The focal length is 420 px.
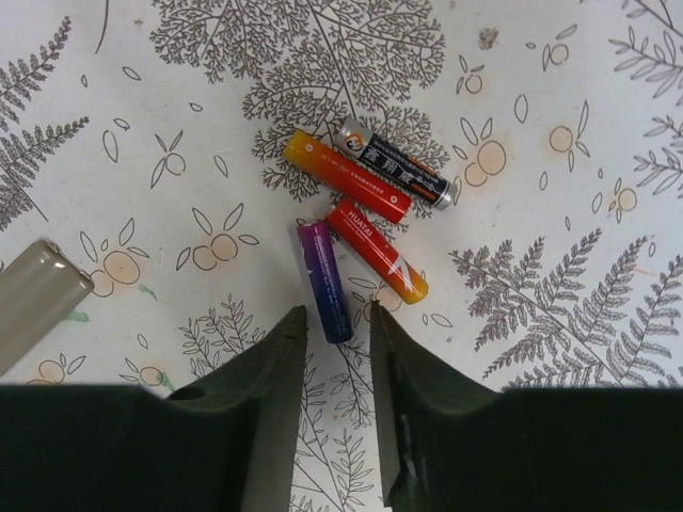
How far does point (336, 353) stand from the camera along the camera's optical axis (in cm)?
15.7

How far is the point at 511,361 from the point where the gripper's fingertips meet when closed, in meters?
0.071

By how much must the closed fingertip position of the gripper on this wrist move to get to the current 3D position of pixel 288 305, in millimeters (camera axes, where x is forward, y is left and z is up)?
(2, 18, 3)

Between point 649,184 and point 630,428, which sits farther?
point 649,184

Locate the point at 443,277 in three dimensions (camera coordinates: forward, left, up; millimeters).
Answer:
(151, -37, -6)

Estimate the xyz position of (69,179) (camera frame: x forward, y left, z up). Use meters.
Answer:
(0.136, 0.089, 0.027)

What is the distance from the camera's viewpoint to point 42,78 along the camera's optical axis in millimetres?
128

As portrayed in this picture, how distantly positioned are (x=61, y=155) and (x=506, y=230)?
151 mm

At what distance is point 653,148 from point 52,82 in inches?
7.76

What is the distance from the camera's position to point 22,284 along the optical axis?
14.3 cm

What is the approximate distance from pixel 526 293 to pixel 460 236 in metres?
0.034

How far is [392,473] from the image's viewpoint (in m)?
0.084

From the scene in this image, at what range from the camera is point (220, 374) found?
0.086 m

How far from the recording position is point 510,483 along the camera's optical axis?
35 mm

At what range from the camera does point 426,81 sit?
0.133m

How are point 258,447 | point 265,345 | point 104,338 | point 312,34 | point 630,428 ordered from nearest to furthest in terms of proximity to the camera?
point 630,428 → point 258,447 → point 265,345 → point 312,34 → point 104,338

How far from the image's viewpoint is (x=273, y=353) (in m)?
0.097

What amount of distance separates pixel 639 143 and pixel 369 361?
4.76 inches

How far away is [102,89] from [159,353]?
0.092 meters

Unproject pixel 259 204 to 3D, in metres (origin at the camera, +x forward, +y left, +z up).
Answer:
(0.141, 0.028, 0.019)

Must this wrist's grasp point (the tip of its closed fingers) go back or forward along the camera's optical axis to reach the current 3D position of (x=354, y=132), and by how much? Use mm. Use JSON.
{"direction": "back", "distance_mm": 21}

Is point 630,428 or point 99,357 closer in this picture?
point 630,428

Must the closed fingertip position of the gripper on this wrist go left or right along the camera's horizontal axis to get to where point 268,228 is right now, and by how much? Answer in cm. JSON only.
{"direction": "left", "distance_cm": 2.4}

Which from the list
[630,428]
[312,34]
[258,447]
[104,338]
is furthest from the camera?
[104,338]

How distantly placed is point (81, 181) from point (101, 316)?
0.156ft

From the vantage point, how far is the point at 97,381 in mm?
156

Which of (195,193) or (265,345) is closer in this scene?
(265,345)
